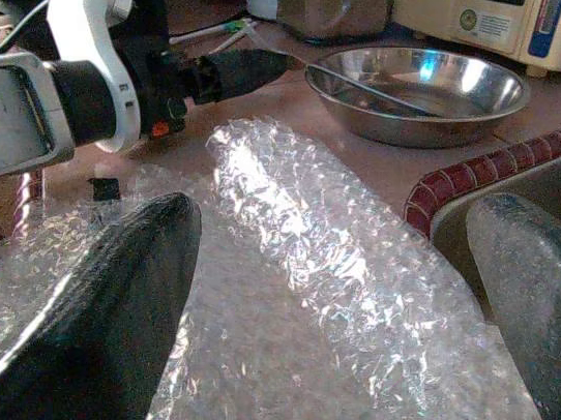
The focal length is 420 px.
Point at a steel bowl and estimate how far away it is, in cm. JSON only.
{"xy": [468, 93], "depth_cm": 34.2}
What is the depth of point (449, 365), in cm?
11.2
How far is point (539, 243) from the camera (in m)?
0.073
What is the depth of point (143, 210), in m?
0.084
